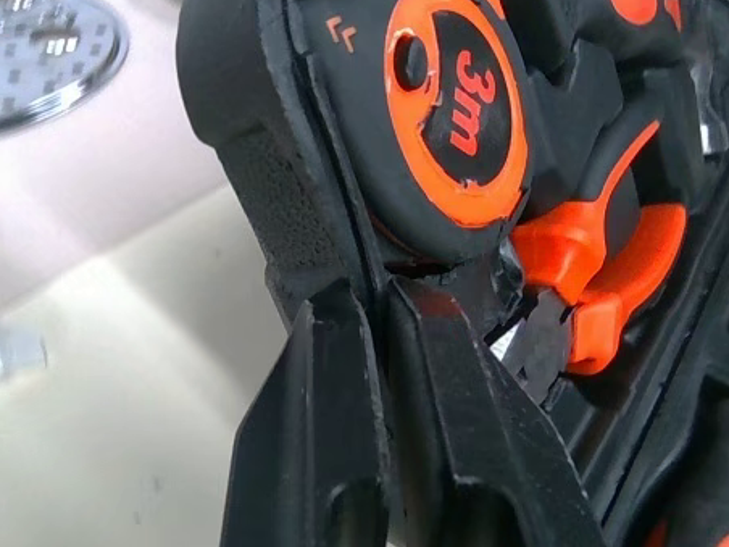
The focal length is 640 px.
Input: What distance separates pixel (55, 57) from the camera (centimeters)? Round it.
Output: 31 cm
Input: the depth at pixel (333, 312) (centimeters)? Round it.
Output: 9 cm
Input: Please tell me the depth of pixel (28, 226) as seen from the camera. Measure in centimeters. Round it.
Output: 22 cm
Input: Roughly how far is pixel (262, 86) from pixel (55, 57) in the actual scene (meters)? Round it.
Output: 0.28 m
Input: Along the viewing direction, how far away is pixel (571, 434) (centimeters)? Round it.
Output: 15 cm
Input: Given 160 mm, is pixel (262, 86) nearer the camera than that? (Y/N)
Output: Y
